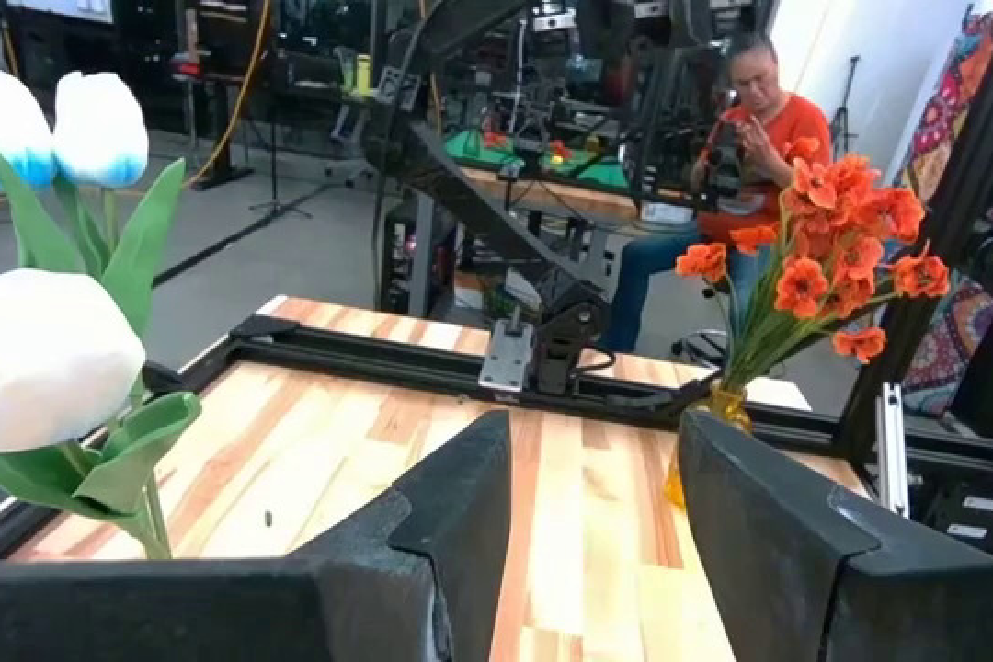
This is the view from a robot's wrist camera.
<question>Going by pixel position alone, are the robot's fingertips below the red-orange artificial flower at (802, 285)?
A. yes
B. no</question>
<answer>A.</answer>
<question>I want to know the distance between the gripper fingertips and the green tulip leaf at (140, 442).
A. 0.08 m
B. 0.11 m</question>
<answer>B.</answer>
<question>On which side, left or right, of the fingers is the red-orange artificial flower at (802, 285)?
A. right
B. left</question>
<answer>A.</answer>
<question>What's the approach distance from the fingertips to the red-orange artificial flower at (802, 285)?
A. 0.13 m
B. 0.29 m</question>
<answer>B.</answer>
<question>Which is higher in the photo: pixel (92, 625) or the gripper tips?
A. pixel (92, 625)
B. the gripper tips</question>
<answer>B.</answer>
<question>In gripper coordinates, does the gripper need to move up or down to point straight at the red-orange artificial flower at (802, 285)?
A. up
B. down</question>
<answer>B.</answer>
